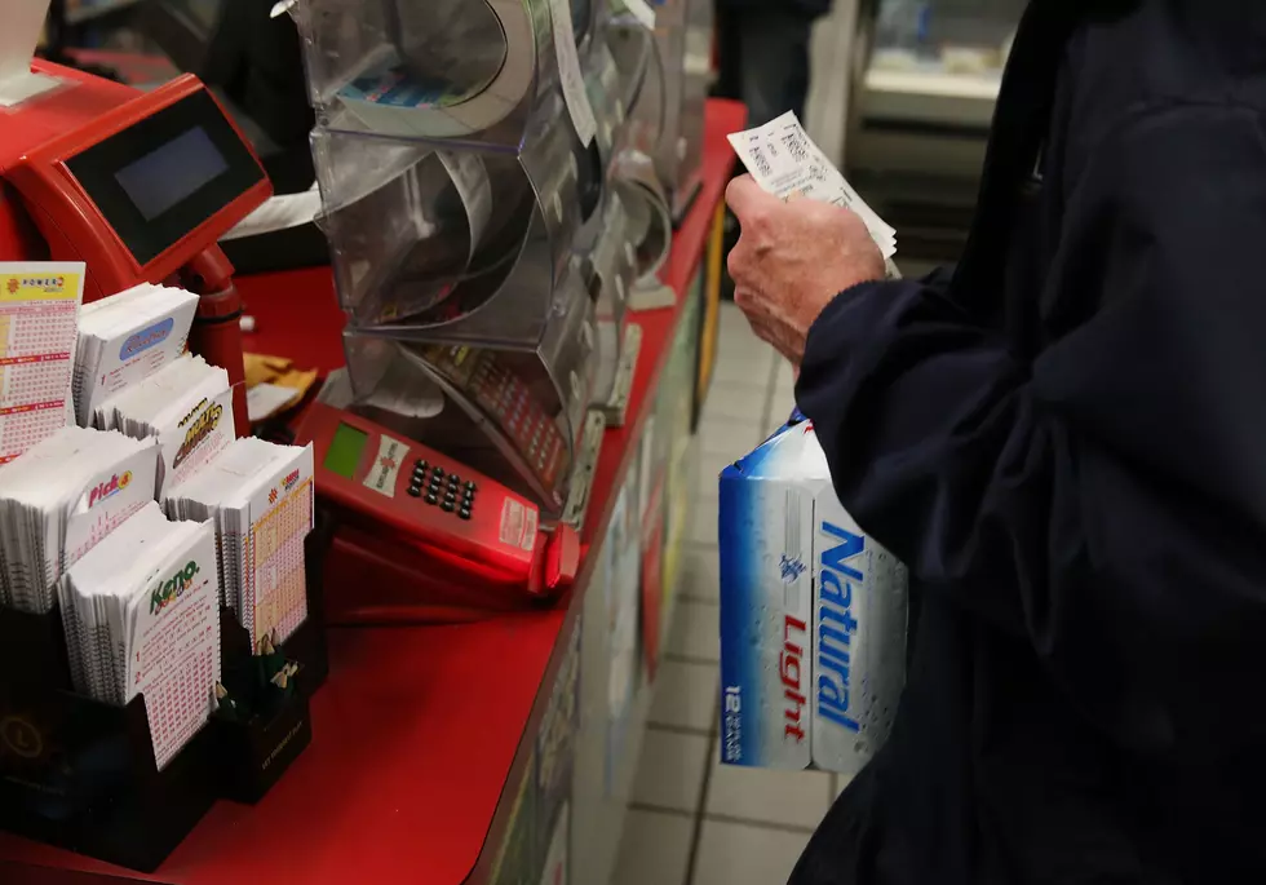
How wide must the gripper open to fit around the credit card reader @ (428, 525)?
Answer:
11.4 cm
